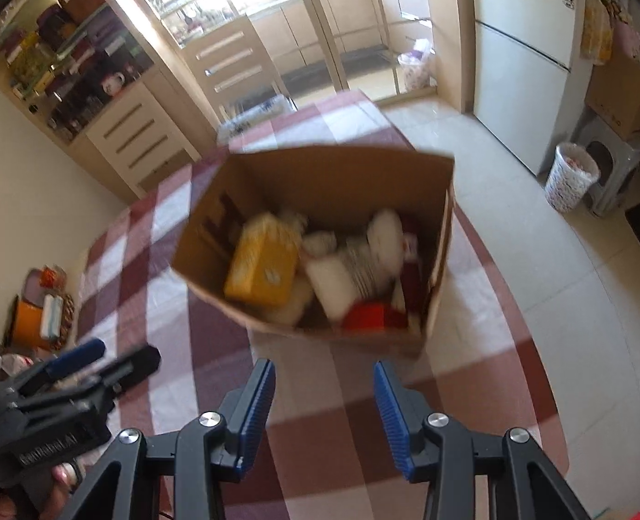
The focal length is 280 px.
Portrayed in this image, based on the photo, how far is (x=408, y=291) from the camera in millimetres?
275

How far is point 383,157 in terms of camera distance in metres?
0.225

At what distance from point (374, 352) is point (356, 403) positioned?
0.062 meters

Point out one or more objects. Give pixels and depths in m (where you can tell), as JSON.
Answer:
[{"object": "yellow packet", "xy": [262, 262], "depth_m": 0.253}, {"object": "waste bin", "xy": [572, 175]}]

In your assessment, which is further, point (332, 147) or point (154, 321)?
point (154, 321)

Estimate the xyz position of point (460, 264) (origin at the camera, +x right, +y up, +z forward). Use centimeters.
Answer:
(17.3, -0.2, 32.0)

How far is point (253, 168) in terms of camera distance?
294mm

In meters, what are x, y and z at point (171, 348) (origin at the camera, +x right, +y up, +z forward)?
(-0.239, -0.136, 0.390)

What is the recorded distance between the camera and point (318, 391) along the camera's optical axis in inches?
11.91

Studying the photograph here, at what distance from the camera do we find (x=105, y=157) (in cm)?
96.6

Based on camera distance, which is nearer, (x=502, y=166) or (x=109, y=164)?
(x=109, y=164)

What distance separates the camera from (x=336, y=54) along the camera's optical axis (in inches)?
49.69

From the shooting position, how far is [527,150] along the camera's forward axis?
1068mm

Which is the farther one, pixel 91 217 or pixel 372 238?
pixel 91 217

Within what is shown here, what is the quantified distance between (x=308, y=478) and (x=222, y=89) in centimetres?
148.1

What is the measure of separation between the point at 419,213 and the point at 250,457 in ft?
0.860

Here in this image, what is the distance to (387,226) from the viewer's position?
0.276 meters

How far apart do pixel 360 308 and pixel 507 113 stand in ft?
4.863
